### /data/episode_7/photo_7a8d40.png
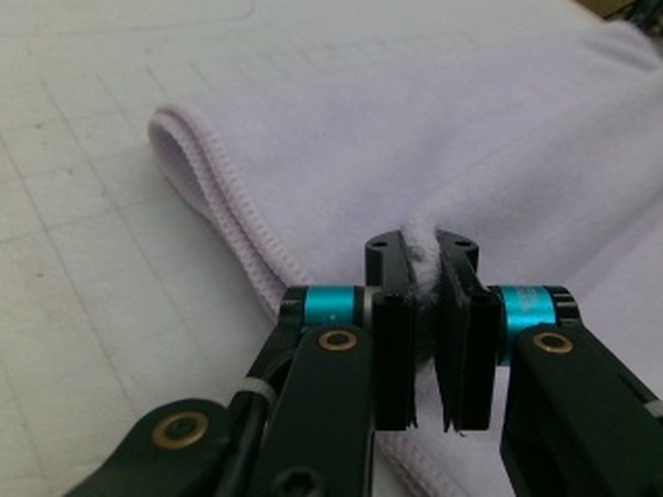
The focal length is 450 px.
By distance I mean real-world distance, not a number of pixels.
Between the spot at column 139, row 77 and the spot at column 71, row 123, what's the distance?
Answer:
0.039 metres
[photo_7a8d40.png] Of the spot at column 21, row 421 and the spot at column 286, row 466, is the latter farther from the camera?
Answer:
nope
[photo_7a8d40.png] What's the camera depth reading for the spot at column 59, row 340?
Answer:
0.122 metres
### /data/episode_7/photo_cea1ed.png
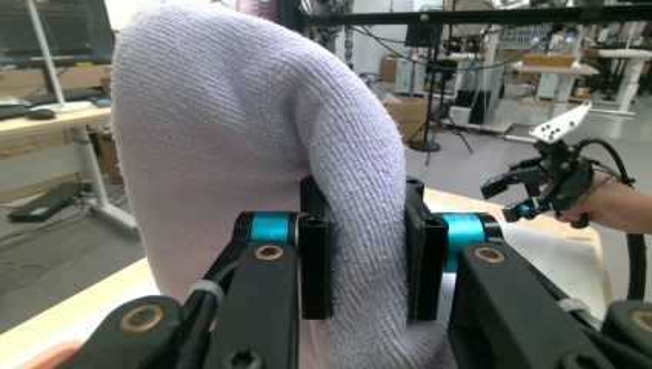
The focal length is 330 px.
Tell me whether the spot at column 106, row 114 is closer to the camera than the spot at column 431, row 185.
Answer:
yep
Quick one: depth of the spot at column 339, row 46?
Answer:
3.771 metres
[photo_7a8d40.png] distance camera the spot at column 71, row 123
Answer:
0.171 metres
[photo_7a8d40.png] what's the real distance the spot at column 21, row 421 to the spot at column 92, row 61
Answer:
0.150 metres
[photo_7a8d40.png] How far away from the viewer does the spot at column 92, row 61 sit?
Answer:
0.197 metres
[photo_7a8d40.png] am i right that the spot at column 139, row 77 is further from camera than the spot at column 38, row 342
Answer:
yep
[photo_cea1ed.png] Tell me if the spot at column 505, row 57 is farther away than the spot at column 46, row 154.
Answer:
yep
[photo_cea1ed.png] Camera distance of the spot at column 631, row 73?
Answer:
3.734 metres
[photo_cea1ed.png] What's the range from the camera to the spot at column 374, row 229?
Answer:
0.083 metres
